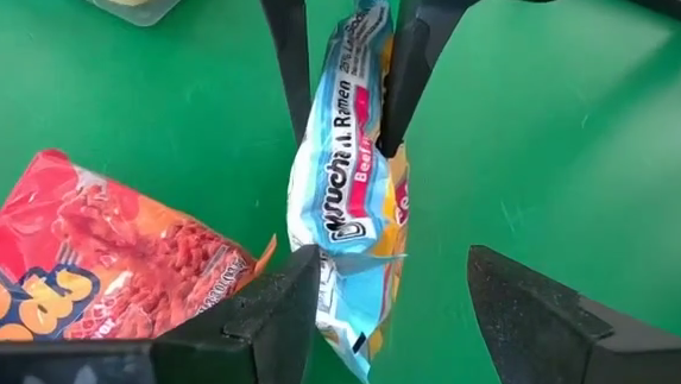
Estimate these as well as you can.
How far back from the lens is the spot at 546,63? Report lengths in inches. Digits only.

12.7

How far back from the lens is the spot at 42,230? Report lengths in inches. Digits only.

6.2

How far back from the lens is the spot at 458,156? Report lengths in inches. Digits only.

10.3

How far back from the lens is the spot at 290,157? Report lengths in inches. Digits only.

9.3

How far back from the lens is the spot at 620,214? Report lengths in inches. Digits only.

10.6

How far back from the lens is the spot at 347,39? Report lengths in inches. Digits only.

5.7

